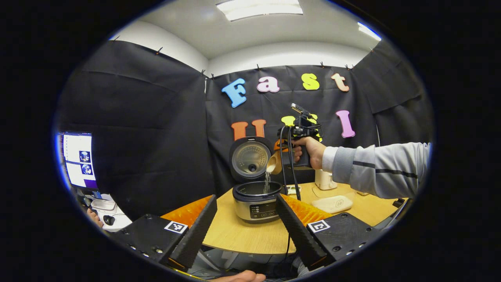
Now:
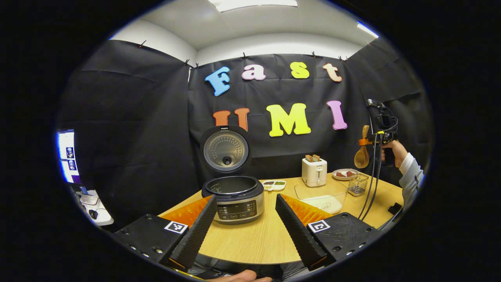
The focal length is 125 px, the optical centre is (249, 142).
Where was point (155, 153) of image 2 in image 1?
[176, 161]
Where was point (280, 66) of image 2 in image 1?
[292, 78]
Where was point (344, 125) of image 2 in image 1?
[352, 133]
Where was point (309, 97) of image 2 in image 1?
[320, 107]
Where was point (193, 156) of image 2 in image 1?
[211, 164]
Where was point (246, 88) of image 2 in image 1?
[262, 100]
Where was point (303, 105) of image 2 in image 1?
[315, 116]
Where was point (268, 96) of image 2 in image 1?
[282, 108]
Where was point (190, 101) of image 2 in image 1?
[208, 111]
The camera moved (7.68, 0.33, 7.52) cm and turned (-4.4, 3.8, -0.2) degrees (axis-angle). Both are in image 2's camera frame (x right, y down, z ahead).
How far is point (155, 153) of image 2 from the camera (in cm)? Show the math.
Match in image 1: (176, 161)
Lens distortion: too large to triangulate
Depth by eye: about 74.4 cm
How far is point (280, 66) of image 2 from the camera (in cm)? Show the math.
Match in image 1: (292, 78)
Lens distortion: too large to triangulate
Depth by eye: about 94.5 cm
